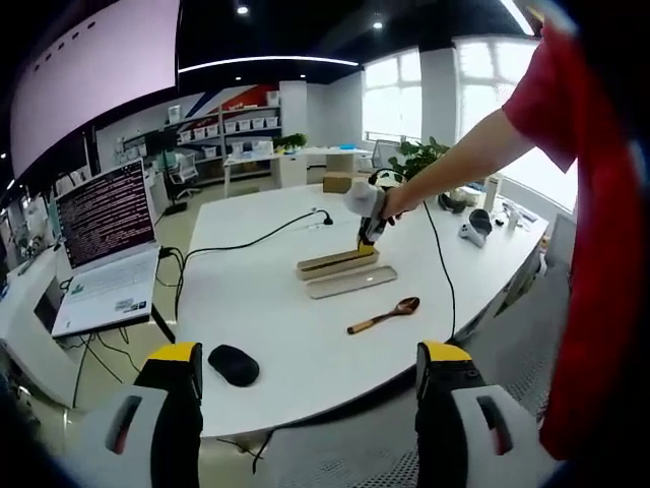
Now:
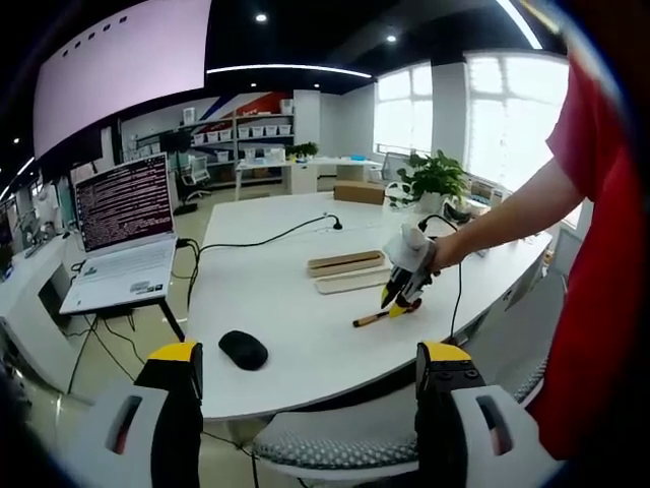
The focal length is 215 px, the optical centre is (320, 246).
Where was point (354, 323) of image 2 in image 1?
[349, 330]
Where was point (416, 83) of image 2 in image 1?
[404, 70]
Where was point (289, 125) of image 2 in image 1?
[276, 117]
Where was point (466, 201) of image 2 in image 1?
[461, 189]
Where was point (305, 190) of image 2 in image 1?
[294, 183]
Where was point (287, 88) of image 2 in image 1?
[273, 80]
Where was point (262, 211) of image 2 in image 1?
[249, 209]
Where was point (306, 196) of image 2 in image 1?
[294, 190]
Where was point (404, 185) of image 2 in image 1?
[396, 174]
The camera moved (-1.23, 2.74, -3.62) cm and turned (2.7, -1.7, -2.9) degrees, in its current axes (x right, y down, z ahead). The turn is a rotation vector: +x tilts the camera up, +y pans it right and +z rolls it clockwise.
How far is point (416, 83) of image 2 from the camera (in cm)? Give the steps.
In image 1: (404, 70)
Lens distortion: too large to triangulate
Depth: about 262.0 cm
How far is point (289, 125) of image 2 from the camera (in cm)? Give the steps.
In image 1: (276, 117)
Lens distortion: too large to triangulate
Depth: about 440.1 cm
